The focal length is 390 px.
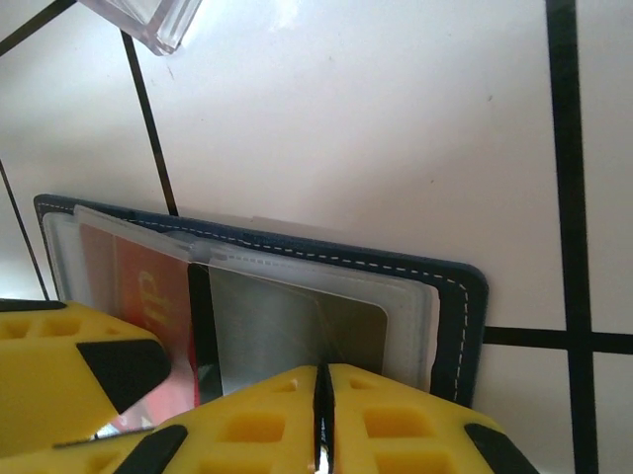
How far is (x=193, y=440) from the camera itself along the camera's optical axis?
0.060m

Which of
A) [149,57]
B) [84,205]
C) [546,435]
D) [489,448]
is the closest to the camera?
[489,448]

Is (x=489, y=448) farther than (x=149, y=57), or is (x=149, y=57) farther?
(x=149, y=57)

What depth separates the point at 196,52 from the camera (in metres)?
0.096

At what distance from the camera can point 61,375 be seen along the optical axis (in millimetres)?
109

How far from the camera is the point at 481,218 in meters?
0.074

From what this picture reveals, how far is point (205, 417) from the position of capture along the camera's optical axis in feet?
0.218

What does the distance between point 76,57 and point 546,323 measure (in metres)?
0.145

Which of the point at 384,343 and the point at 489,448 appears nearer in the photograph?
the point at 489,448

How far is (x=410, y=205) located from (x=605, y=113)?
0.035m

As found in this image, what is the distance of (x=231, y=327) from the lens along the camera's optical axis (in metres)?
0.105

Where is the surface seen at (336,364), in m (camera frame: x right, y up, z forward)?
(0.005, -0.027, 0.087)

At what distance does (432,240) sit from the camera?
3.13 inches

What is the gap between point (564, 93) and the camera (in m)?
0.062

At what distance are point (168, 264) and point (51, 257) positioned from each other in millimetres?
82

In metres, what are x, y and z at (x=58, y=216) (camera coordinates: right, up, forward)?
(-0.096, 0.009, 0.145)

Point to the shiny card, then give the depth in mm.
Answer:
[287, 326], 97 mm

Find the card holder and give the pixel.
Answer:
(455, 306)

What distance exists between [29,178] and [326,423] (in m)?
0.150
